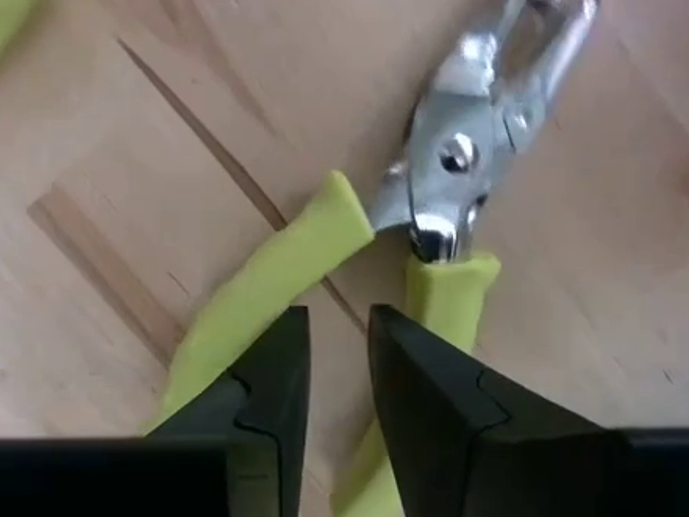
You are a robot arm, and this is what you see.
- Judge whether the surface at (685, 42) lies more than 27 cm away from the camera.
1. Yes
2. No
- 2.
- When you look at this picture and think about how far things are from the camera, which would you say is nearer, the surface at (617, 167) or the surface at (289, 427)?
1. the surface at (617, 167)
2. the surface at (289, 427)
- 2.
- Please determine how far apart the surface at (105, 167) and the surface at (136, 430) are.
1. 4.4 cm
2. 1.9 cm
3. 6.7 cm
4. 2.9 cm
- 3.
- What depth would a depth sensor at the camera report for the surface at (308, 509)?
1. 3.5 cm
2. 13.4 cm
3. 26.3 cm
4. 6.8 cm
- 2.
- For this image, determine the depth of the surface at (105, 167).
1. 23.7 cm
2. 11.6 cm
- 2.
